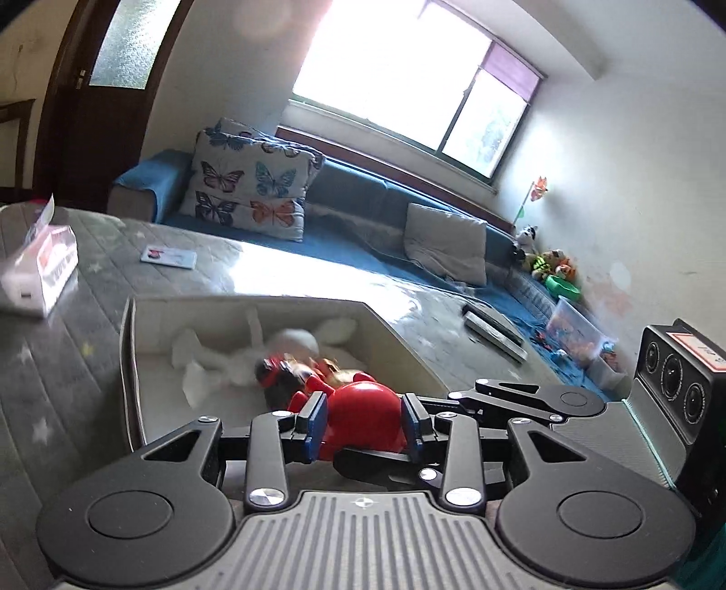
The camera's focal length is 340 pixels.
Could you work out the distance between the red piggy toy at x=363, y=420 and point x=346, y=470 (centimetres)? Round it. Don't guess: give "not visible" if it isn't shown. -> 3
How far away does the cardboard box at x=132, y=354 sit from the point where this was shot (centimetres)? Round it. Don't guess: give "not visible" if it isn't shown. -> 20
